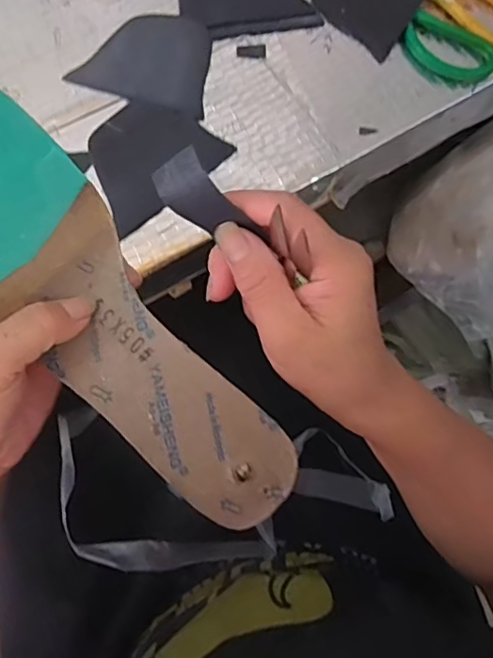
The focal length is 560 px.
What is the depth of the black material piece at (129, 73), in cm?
46.9
